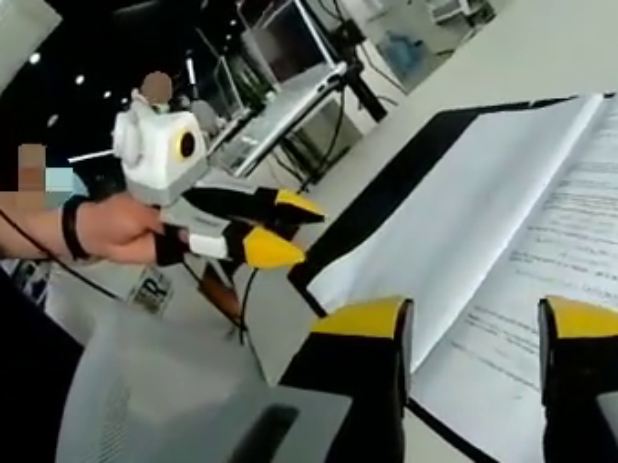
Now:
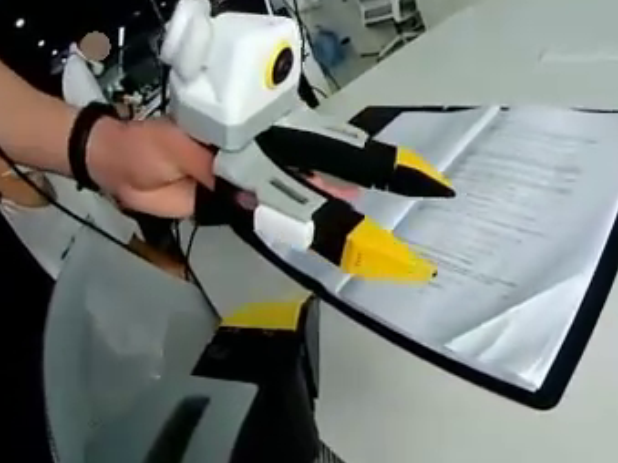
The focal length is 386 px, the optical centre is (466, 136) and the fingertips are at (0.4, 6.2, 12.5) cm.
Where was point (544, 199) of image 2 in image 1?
out of view
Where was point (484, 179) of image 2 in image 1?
[599, 209]
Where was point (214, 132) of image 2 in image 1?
[154, 195]
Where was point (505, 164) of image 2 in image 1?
out of view
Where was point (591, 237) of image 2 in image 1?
out of view
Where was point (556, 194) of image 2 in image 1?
out of view
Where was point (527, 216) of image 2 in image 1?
out of view
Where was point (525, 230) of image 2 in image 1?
out of view
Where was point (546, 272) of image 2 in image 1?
out of view
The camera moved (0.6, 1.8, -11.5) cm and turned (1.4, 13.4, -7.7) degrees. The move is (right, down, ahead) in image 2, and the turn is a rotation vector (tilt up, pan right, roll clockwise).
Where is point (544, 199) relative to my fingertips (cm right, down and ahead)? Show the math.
Same point in image 1: out of view, so can't triangulate
Depth ≈ 32.0 cm
Right of the camera ≈ 6.6 cm
Down from the camera ≈ 5.4 cm
Offset = (right, down, depth) − fingertips = (6.6, 5.4, 32.0) − (0.4, 6.2, 12.5) = (6.2, -0.8, 19.5) cm
Between the fingers? no
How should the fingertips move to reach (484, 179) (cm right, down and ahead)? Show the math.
Same point in image 1: (599, 209)
Lens distortion: small
With the camera's turn undone = (599, 209) rotated by (-1.4, -13.4, 7.7) degrees = (494, 226)
Parallax in y = 226 − 179 = 47 px
Pixels from centre = 226 − 136 = 90 px
Depth = (focal length × move down − pixels from centre × move ahead) / parallax = (386 × 1.8 − 90 × (-11.5)) / 47 = (694.8 − (-1035)) / 47 = 1729.8 / 47 = 36.8 cm
Right of the camera = (x − centre x) × depth / focal length = (484 − 466) × 36.8 / 386 = 1.7 cm
Down from the camera = (y − centre y) × depth / focal length = (179 − 136) × 36.8 / 386 = 4.1 cm
Offset = (right, down, depth) − fingertips = (1.7, 4.1, 36.8) − (0.4, 6.2, 12.5) = (1.3, -2.1, 24.3) cm
Between the fingers? no
